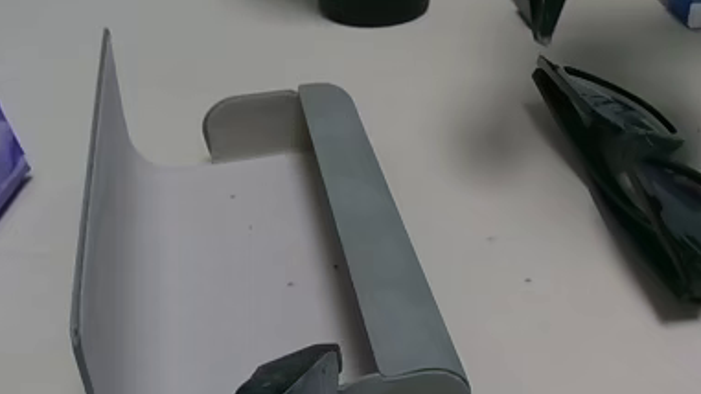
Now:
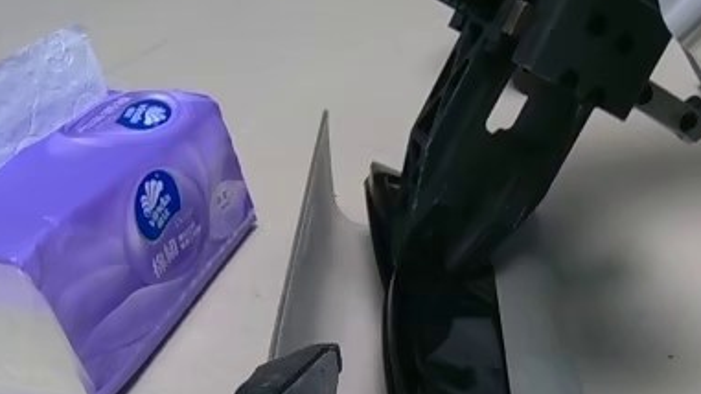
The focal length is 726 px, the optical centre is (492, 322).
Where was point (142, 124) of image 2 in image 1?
out of view
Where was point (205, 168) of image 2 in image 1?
out of view
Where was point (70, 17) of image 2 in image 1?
out of view
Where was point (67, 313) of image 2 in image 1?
out of view
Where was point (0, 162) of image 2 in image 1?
out of view
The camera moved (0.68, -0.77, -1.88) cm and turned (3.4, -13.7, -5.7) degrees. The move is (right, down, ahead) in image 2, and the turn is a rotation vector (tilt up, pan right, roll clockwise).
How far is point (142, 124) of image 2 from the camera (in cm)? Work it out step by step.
In image 1: out of view, so can't triangulate
Depth ≈ 26.4 cm
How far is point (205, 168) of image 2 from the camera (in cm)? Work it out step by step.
In image 1: out of view, so can't triangulate
Depth ≈ 28.0 cm
